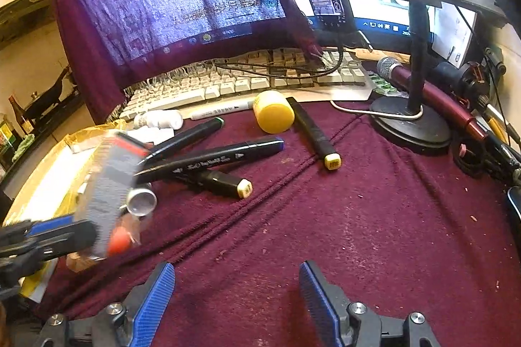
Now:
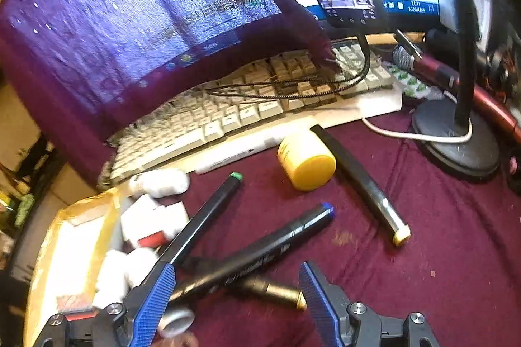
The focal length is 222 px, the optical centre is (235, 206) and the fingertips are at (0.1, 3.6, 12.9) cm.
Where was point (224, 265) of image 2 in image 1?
[188, 158]
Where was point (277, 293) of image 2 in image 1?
[225, 181]
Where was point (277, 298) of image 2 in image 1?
[224, 185]
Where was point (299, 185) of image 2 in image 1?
[263, 128]
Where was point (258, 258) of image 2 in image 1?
[216, 156]
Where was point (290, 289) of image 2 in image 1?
[235, 180]
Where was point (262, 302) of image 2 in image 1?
[213, 192]
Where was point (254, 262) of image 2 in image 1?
[212, 159]
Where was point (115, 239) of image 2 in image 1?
[108, 154]
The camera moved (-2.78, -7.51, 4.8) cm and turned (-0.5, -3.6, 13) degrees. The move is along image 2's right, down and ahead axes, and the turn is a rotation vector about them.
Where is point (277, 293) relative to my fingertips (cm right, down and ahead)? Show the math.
Match in image 1: (225, 181)
Lens distortion: small
Corrected for the turn = (225, 181) rotated by (0.5, 3.6, -13) degrees = (233, 180)
Shift in y = 180 - 293 = -113 px
Pixels from centre = 180 - 206 = -26 px
Depth = (focal length × move down - pixels from centre × move ahead) / shift = (222 × (-7.51) - (-26) × 4.8) / (-113) = (-1667.22 - (-124.8)) / (-113) = -1542.42 / (-113) = 13.6 cm
Right of the camera ≈ 2.8 cm
Down from the camera ≈ 5.7 cm
From the fingertips = (right, down, depth) - fingertips = (2.8, 5.7, 13.6) - (0.1, 3.6, 12.9) = (2.7, 2.1, 0.7) cm
Between the fingers? no
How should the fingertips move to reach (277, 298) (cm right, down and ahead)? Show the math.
Match in image 1: (224, 185)
Lens distortion: small
Corrected for the turn = (224, 185) rotated by (0.5, 3.6, -13) degrees = (233, 185)
Shift in y = 185 - 298 = -113 px
Pixels from centre = 185 - 206 = -21 px
Depth = (focal length × move down - pixels from centre × move ahead) / shift = (222 × (-7.51) - (-21) × 4.8) / (-113) = (-1667.22 - (-100.8)) / (-113) = -1566.42 / (-113) = 13.9 cm
Right of the camera ≈ 2.9 cm
Down from the camera ≈ 6.3 cm
From the fingertips = (right, down, depth) - fingertips = (2.9, 6.3, 13.9) - (0.1, 3.6, 12.9) = (2.8, 2.7, 1.0) cm
Between the fingers? no
